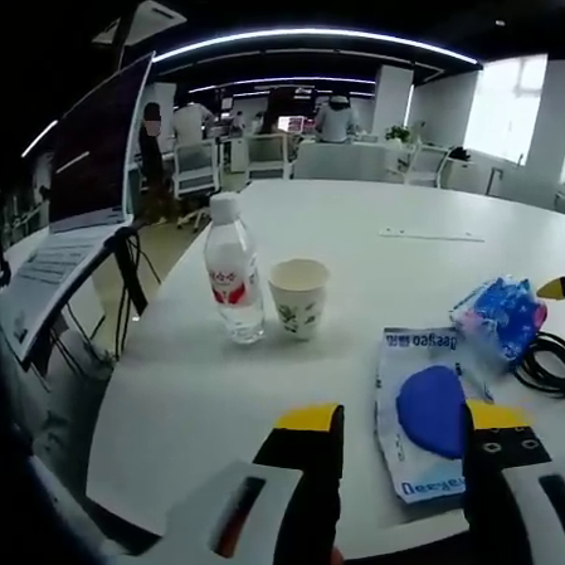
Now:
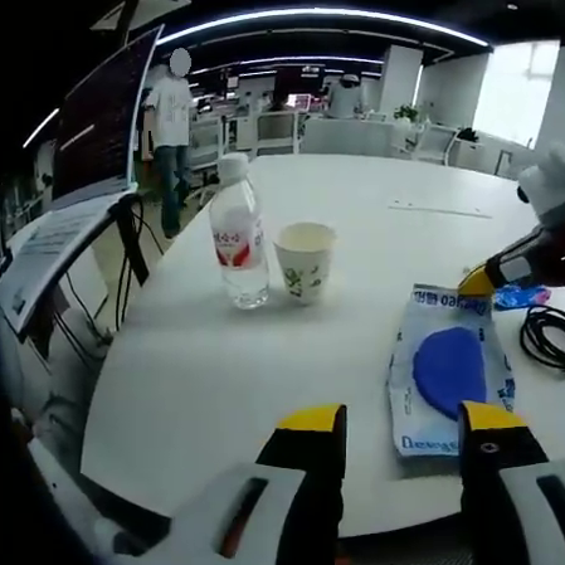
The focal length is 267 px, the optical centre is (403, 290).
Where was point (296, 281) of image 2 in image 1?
[291, 317]
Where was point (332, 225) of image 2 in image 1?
[325, 259]
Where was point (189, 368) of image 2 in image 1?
[190, 401]
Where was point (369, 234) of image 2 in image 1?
[361, 265]
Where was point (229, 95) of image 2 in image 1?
[224, 115]
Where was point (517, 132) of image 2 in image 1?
[508, 149]
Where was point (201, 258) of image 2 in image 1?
[198, 292]
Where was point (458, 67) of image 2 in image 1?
[449, 85]
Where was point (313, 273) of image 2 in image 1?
[308, 310]
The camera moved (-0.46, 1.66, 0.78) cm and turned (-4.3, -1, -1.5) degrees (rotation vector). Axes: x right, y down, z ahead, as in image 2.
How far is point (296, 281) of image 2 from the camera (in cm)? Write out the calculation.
In image 1: (291, 317)
Lens distortion: too large to triangulate
Depth by eye ≈ 27.9 cm
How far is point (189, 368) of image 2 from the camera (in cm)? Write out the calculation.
In image 1: (190, 401)
Lens distortion: too large to triangulate
Depth by eye ≈ 20.0 cm
